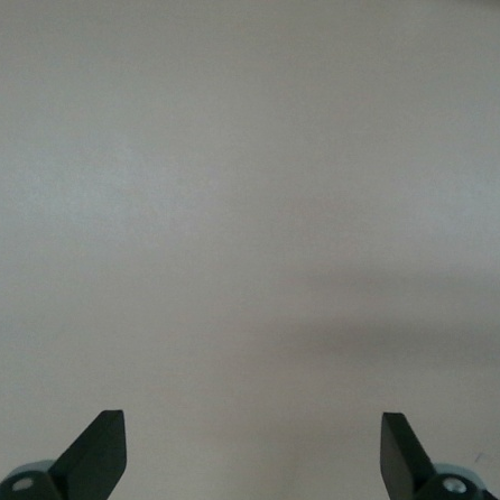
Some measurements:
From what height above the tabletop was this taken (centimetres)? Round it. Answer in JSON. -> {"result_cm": 61}
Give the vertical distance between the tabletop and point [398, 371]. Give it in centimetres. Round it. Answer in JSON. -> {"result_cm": 0}
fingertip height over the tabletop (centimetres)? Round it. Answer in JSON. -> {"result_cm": 45}
